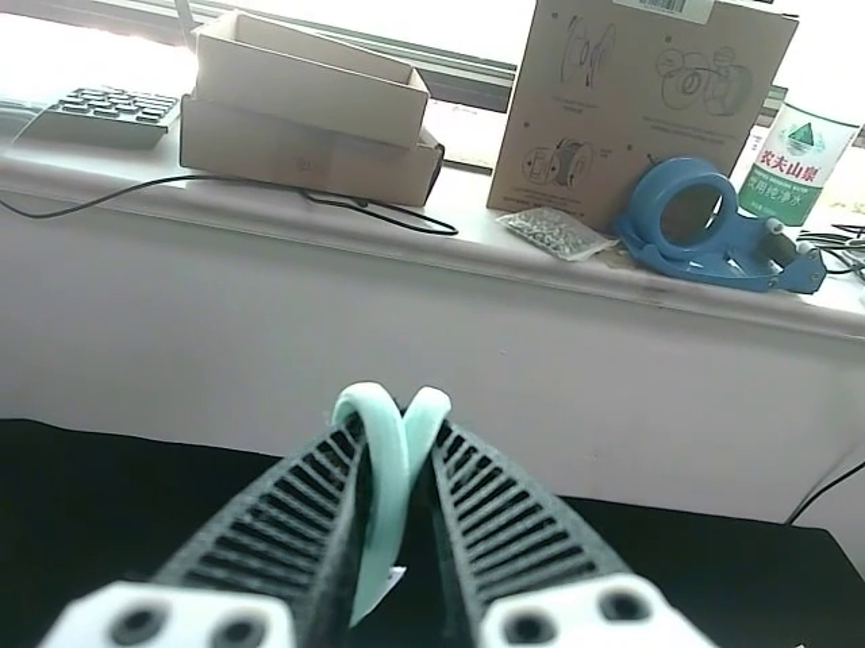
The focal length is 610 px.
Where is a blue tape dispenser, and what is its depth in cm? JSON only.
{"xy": [702, 222], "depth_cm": 52.6}
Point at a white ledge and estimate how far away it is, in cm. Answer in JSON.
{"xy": [406, 242], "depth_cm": 46.0}
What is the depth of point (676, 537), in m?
0.65
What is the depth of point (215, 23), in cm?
45.9
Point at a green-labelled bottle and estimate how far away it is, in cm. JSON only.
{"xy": [798, 155], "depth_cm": 54.0}
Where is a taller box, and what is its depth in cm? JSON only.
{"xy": [635, 101], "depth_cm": 48.2}
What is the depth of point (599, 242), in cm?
49.4
